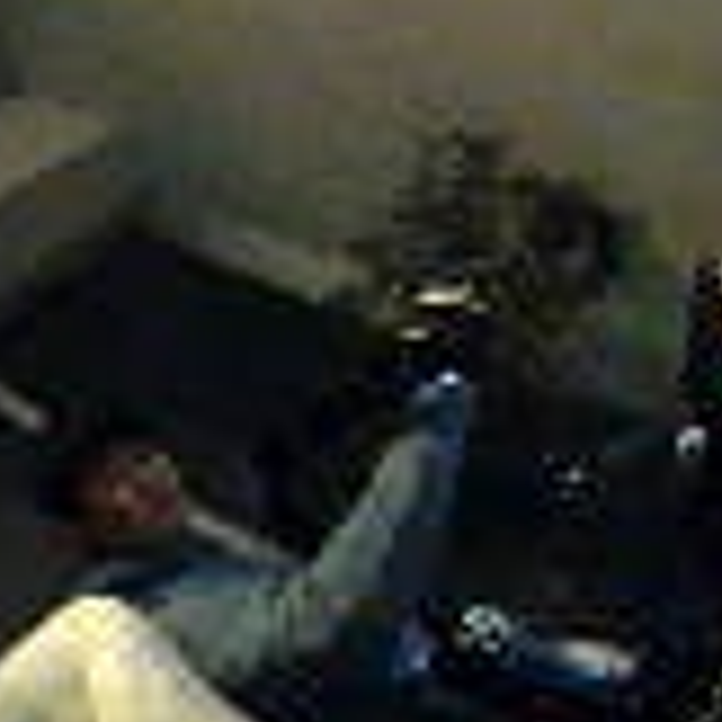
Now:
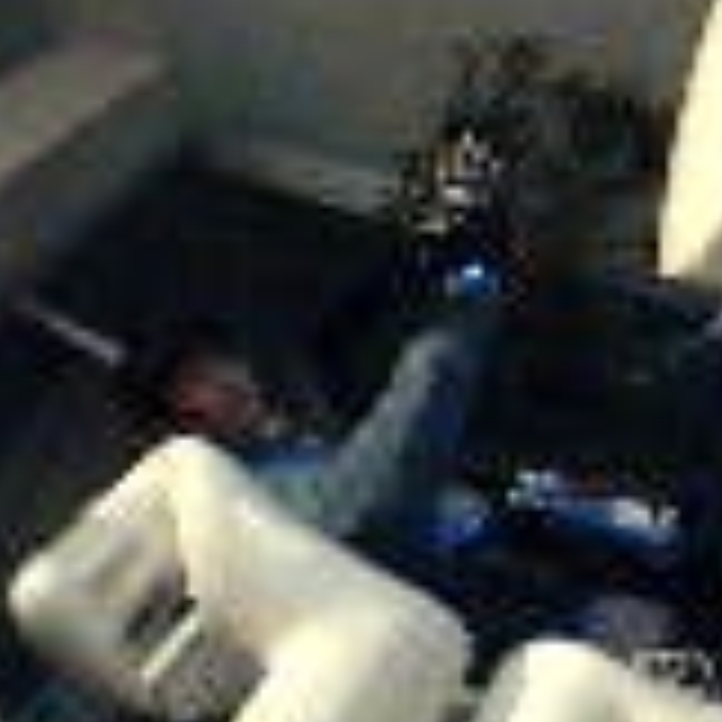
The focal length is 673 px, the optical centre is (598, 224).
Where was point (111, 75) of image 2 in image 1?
[61, 133]
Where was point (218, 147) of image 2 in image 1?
[163, 215]
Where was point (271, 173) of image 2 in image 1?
[212, 246]
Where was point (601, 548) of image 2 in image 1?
[556, 694]
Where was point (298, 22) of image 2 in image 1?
[256, 96]
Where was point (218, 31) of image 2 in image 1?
[174, 97]
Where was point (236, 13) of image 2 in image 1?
[194, 81]
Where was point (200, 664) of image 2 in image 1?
out of view
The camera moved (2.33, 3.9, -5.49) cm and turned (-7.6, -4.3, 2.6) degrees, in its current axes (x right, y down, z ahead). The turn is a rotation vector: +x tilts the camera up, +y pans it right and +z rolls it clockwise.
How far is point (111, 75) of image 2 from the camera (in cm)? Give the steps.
Same point in image 1: (61, 133)
Lens distortion: too large to triangulate
Estimated depth ≈ 271.2 cm
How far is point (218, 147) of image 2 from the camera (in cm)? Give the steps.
Same point in image 1: (163, 215)
Lens distortion: too large to triangulate
Estimated depth ≈ 315.3 cm
